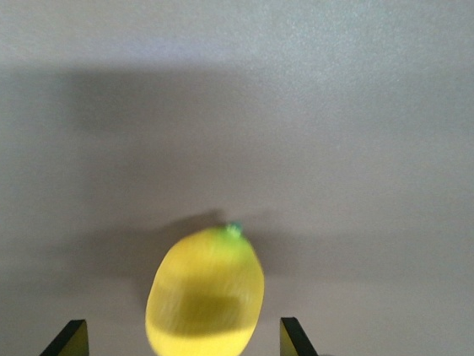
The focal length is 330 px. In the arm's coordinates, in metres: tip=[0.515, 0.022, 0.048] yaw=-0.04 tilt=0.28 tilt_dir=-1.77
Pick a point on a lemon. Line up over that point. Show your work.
Lemon: pixel (207, 293)
Spot straight below the gripper: (184, 322)
Error right in the image ≈ 0.011 m
Error up in the image ≈ 0.021 m
Image right, in the arm's axes = (cos(yaw), sin(yaw)) = (cos(-0.04), sin(-0.04)) = (0.999, -0.040)
Image up, in the arm's axes = (-sin(yaw), cos(yaw)) = (0.040, 0.999)
Move = error right · image right + error up · image up = 0.011 · (0.999, -0.040) + 0.021 · (0.040, 0.999) = (0.012, 0.021) m
Goal = tip + move = (0.515, 0.022) + (0.012, 0.021) = (0.527, 0.043) m
Length of the move = √(0.012² + 0.021²) = 0.024 m
Lined up already (within 0.02 m)? 0.024 ≥ 0.02, so no
